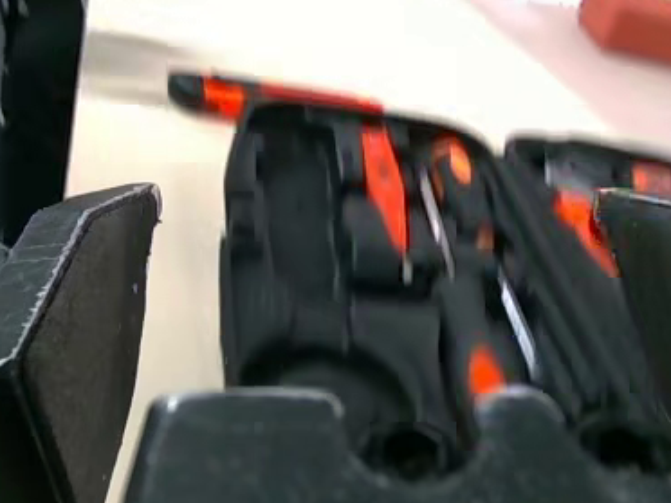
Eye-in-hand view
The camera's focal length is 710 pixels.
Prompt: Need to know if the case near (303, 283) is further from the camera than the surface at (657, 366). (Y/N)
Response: Y

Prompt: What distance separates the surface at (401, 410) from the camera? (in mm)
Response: 237 mm

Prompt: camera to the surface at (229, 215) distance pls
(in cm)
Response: 30.2 cm

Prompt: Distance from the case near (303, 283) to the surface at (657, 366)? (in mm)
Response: 206 mm

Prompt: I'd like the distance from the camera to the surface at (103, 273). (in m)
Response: 0.077 m

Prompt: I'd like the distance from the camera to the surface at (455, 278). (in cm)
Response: 29.7 cm

